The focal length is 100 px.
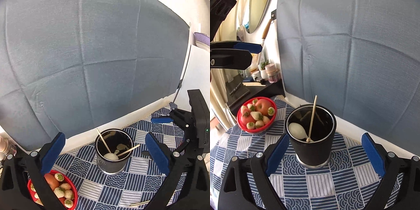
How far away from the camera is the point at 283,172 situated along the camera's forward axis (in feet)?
0.795

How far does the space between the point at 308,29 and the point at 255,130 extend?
381mm

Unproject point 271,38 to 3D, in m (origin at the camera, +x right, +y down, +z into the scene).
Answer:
(-0.241, -0.359, 0.412)

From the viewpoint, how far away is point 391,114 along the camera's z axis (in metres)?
0.234

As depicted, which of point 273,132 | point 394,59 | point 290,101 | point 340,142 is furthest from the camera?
point 290,101

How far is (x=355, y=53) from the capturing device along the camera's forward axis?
0.221 meters

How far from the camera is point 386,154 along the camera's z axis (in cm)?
6.2

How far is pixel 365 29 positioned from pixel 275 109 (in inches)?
15.53

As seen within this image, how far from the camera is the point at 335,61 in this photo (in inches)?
10.85

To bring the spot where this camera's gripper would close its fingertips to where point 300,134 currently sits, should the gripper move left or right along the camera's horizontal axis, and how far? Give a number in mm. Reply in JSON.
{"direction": "left", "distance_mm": 46}

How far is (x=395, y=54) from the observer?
150 mm

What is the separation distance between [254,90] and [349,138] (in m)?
0.523

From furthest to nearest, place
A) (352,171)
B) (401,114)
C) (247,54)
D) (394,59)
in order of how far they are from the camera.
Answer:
1. (352,171)
2. (401,114)
3. (394,59)
4. (247,54)

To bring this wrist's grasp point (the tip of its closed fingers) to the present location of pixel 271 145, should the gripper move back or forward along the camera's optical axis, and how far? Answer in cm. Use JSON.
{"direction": "back", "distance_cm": 4.1}

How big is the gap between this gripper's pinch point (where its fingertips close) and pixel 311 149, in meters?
0.065

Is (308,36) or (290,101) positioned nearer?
(308,36)

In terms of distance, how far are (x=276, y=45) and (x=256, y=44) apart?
14.44 inches

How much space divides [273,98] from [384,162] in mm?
555

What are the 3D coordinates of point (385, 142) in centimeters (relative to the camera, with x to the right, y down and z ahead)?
(26.6, 14.5, 29.1)

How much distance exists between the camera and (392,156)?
0.184 feet

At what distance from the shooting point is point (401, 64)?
15.2 cm

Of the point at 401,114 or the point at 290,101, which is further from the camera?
the point at 290,101

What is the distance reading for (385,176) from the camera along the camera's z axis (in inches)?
1.63

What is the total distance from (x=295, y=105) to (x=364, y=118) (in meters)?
0.353

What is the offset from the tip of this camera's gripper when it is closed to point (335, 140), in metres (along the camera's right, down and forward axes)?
(0.059, 0.086, 0.200)

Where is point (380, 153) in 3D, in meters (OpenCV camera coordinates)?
(0.056, 0.043, 0.065)

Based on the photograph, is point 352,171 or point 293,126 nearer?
point 293,126
